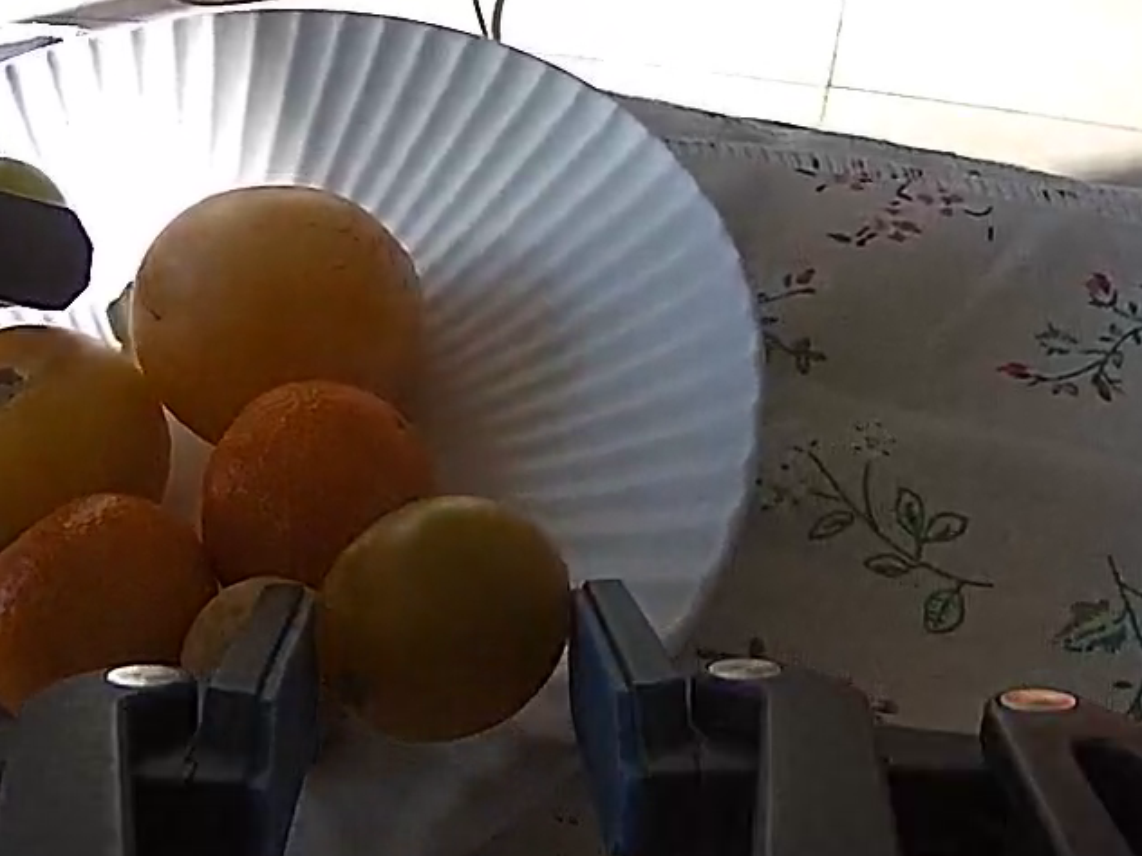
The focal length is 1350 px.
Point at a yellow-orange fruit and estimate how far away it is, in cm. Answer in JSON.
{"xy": [447, 618], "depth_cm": 13.7}
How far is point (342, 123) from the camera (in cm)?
27.5
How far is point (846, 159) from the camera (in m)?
0.289
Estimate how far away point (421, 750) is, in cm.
16.9
